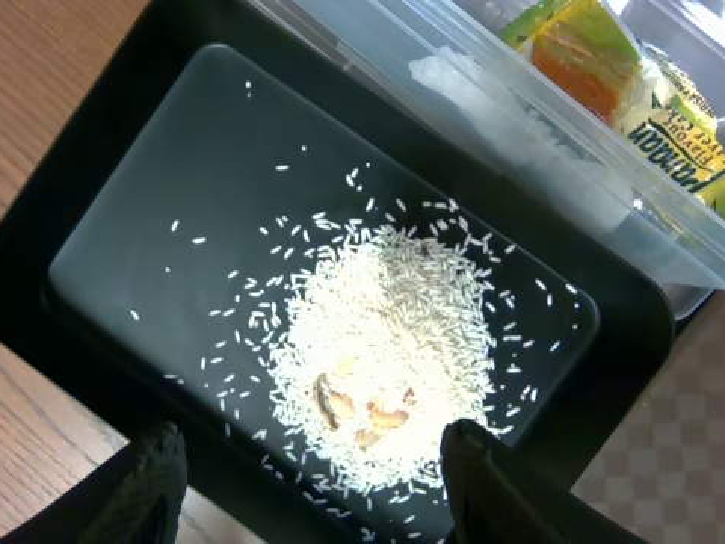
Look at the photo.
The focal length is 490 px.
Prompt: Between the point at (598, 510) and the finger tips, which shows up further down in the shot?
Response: The point at (598, 510) is further down in the shot.

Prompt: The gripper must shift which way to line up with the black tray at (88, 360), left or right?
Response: Left for the black tray at (88, 360).

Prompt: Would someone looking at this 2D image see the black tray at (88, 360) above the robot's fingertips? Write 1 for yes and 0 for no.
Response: 1.

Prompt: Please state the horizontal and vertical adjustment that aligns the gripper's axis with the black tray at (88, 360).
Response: Shift 11.2 cm left and 7.8 cm down.

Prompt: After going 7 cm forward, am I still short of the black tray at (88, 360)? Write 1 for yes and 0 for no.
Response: 1

